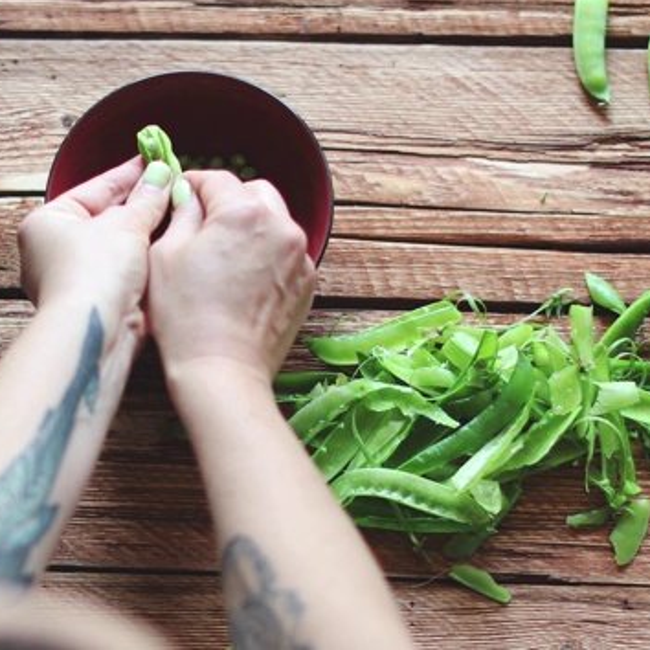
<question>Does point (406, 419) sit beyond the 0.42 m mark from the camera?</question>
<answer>Yes.</answer>
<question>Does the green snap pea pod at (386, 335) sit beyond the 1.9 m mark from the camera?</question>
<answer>No.</answer>
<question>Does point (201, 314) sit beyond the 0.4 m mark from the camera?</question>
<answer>Yes.</answer>
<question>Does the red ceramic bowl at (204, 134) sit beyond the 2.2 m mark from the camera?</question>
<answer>No.</answer>
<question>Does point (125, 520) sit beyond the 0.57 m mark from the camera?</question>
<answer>Yes.</answer>
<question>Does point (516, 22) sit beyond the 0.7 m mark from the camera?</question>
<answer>Yes.</answer>
